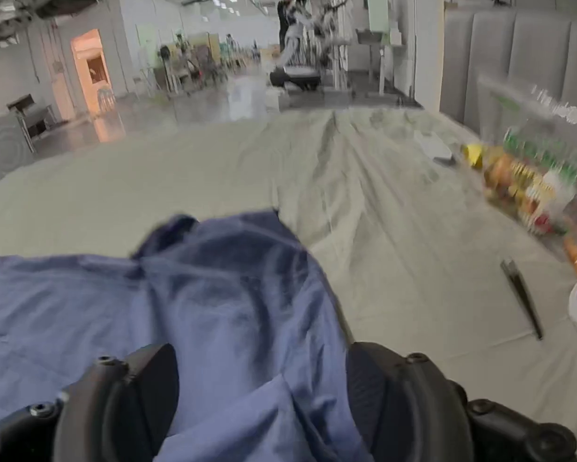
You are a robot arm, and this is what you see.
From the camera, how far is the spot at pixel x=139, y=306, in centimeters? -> 24.1 cm, roughly.
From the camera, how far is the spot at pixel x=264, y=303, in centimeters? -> 23.9 cm, roughly.
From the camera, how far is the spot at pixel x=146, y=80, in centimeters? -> 520.4 cm, roughly.
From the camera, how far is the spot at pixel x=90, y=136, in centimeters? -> 329.4 cm, roughly.
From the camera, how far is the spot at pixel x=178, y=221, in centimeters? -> 28.4 cm, roughly.
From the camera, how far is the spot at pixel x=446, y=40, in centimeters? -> 57.1 cm, roughly.
